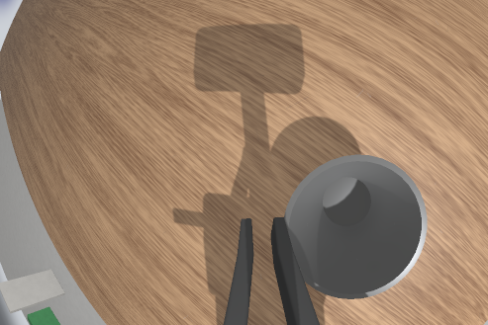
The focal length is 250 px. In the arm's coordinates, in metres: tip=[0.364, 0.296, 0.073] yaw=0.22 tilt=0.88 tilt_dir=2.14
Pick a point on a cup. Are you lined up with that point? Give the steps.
Cup: at (356, 226)
Going straight down, the gripper lands at: (299, 198)
Gap right in the picture ~ 0.053 m
Gap up in the picture ~ -0.024 m
Picture right, in the arm's axes = (cos(yaw), sin(yaw)) = (cos(0.22), sin(0.22)) = (0.976, 0.218)
Picture up, in the arm's axes = (-sin(yaw), cos(yaw)) = (-0.218, 0.976)
Move = gap right * picture right + gap up * picture up = 0.053 * (0.976, 0.218) + (-0.024) * (-0.218, 0.976) = (0.057, -0.012) m
Target = tip + move = (0.364, 0.296) + (0.057, -0.012) = (0.421, 0.284) m
Length of the move = sqrt(0.057**2 + (-0.012)**2) = 0.058 m
Lined up (within 0.02 m)? 0.058 >= 0.02, so no
